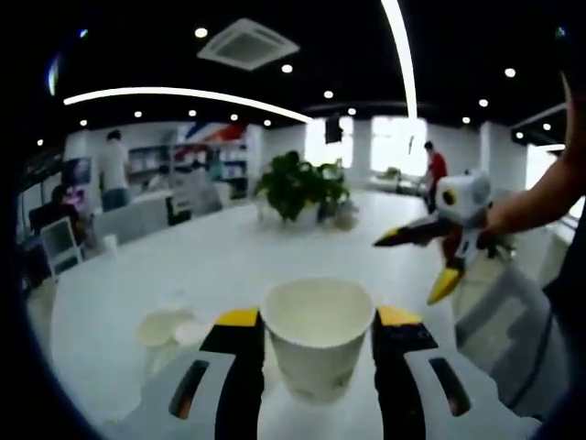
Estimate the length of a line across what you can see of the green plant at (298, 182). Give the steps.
Actual size ≈ 33.0 cm
Endpoints: (263, 194), (339, 170)
Apparent size = sqrt((339 - 263)^2 + (194 - 170)^2) = 80 px
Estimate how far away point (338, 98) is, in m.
4.075
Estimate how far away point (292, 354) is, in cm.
7.9
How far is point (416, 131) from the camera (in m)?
4.071
